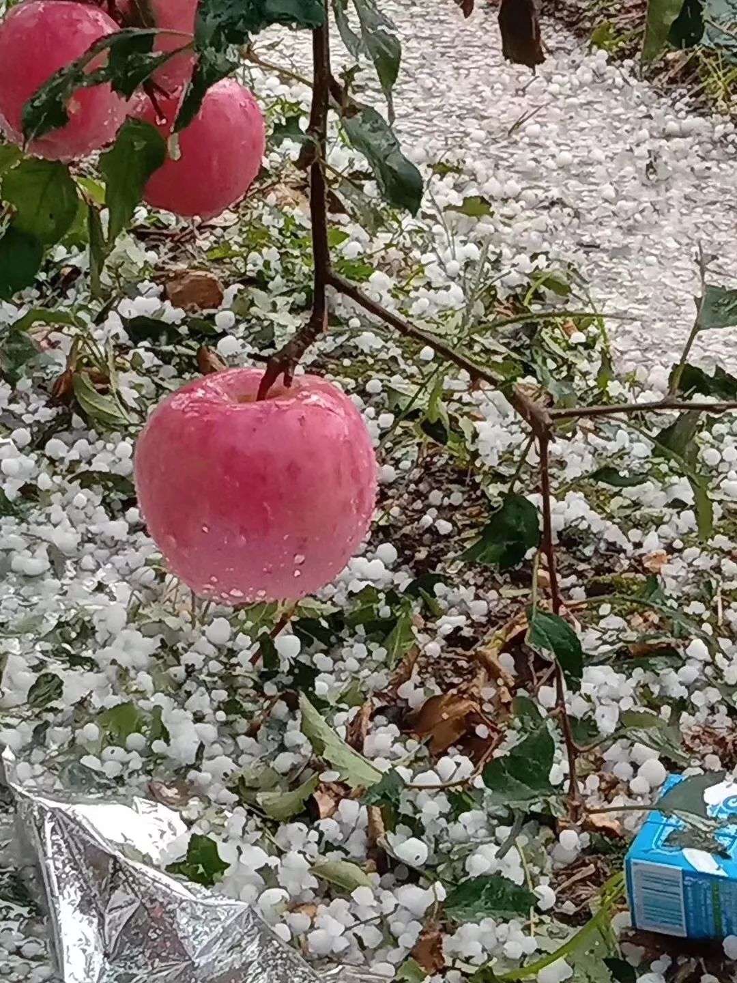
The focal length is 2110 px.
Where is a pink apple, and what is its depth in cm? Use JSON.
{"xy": [256, 485], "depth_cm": 79.8}
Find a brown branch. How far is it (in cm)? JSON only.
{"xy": [316, 216], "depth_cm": 84.3}
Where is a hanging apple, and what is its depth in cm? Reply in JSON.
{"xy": [209, 152], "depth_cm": 89.0}
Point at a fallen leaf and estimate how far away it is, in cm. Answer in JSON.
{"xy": [444, 719], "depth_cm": 127.1}
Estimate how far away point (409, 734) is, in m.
1.279
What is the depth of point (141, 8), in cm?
82.7
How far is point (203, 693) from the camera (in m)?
1.293
